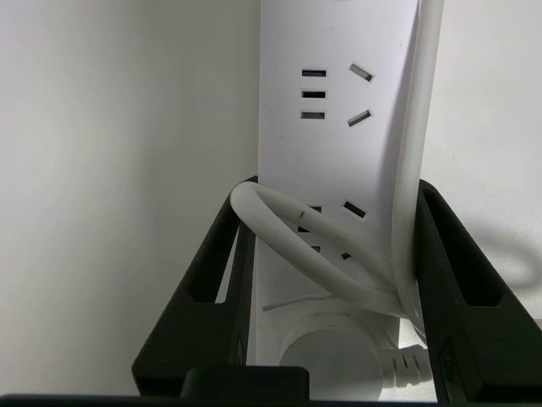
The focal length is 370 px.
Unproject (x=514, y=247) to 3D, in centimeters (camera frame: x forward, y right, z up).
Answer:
(16.6, 11.6, -2.1)

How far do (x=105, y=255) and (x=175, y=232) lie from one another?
3.3 centimetres

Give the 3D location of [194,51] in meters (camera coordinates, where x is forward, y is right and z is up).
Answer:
(0.170, -0.034, 0.069)

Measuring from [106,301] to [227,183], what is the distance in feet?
0.251

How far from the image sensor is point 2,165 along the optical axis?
172 mm

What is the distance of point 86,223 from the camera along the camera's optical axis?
172mm

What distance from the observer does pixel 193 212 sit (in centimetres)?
17.1

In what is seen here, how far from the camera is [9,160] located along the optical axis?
0.172 metres

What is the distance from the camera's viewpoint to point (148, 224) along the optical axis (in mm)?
171

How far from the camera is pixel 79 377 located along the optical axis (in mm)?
171

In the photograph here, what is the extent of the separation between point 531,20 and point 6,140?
0.814 feet

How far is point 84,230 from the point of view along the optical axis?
0.563 feet

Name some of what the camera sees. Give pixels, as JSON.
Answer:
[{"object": "strip", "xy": [324, 141]}]

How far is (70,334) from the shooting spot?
17.1 cm
